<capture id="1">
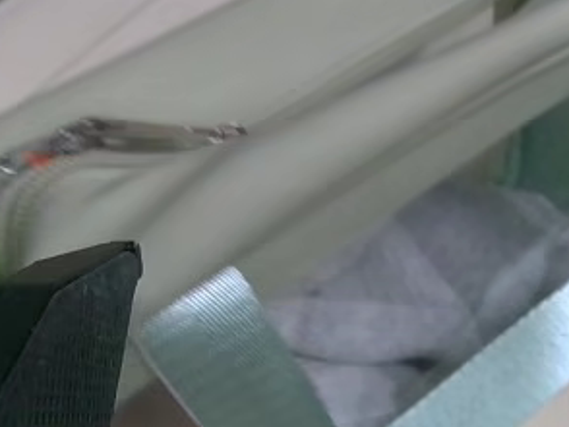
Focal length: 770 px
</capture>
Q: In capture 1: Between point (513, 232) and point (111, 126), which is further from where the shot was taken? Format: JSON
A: {"estimate": "point (513, 232)"}
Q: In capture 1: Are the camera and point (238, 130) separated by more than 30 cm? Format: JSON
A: {"estimate": false}
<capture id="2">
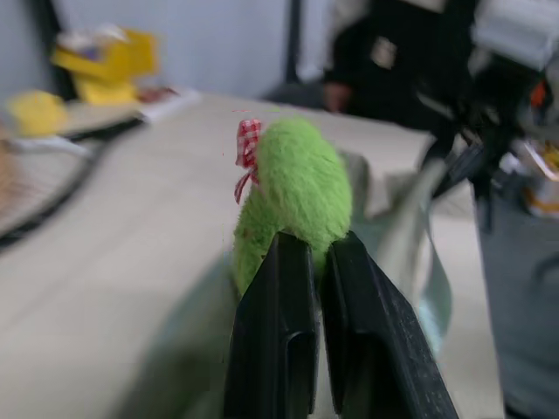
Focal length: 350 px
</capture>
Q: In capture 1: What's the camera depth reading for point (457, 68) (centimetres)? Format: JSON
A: {"estimate_cm": 17.5}
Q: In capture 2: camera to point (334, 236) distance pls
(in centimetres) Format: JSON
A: {"estimate_cm": 7.9}
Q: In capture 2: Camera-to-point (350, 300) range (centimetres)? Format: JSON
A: {"estimate_cm": 6.5}
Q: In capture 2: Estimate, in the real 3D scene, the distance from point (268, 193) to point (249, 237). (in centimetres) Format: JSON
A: {"estimate_cm": 3.9}
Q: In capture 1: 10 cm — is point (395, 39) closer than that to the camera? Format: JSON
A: {"estimate": false}
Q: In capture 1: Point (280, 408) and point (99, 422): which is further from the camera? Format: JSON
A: {"estimate": "point (280, 408)"}
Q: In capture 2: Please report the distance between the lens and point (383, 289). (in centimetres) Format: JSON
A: {"estimate_cm": 6.9}
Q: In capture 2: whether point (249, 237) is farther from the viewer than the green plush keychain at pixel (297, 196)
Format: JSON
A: {"estimate": true}
